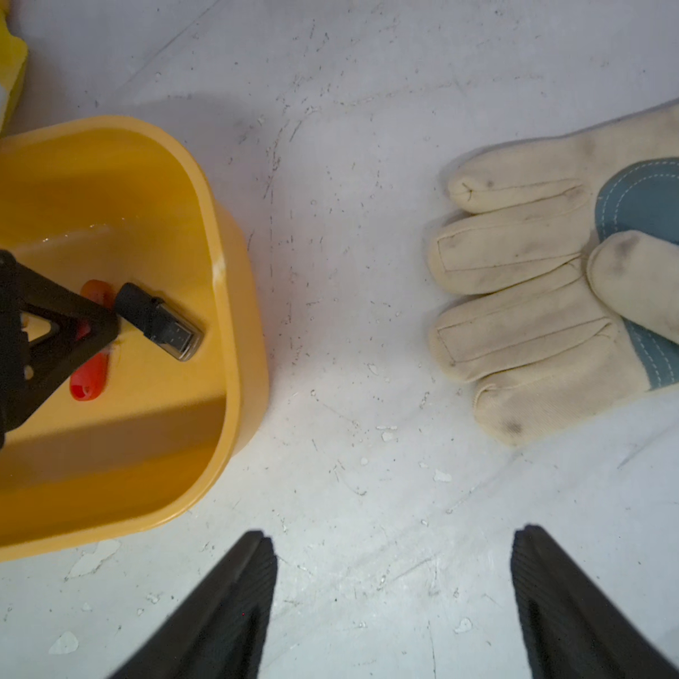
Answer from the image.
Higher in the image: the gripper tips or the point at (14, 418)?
the point at (14, 418)
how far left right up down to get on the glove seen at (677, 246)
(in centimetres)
14.2 centimetres right, 3.9 centimetres up
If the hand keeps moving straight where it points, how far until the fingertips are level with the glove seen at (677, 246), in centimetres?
12.7 centimetres
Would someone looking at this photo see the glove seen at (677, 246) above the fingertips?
yes
